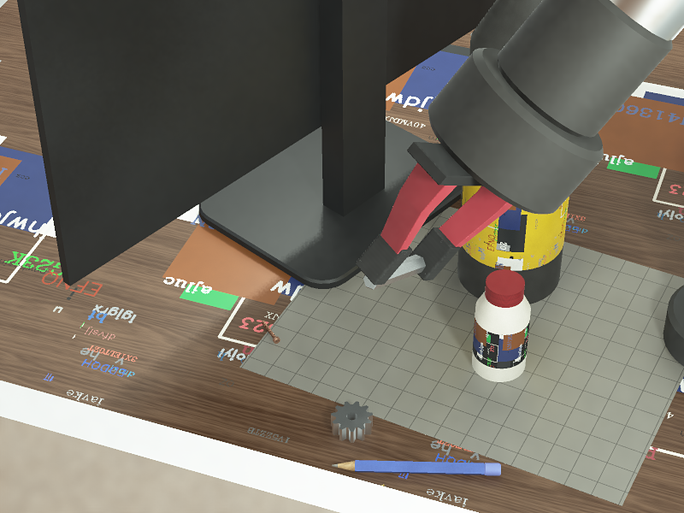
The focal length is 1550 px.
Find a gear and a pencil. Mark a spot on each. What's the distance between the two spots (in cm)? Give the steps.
Gear: at (351, 421), depth ≈ 118.0 cm
Pencil: at (421, 468), depth ≈ 115.1 cm
Offset across the image ≈ 6.1 cm
Depth offset = 118.0 - 115.1 = 2.9 cm
Distance = √(offset across the image² + depth offset²) = √(6.1² + 2.9²) = 6.8 cm
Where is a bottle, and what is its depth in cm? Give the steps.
Location: (501, 327)
Edge pixels: (474, 323), (528, 328)
Span in pixels = √((528 - 474)² + (328 - 323)²) = 54 px
Real span ≈ 4.2 cm
Distance = focal length · real span / span in pixels = 1550 · 4.2 / 54 = 120.6 cm
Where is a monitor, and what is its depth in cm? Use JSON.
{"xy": [223, 111], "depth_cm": 122.0}
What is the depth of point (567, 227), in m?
1.374
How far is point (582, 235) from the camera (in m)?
1.366
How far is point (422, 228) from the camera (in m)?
1.374
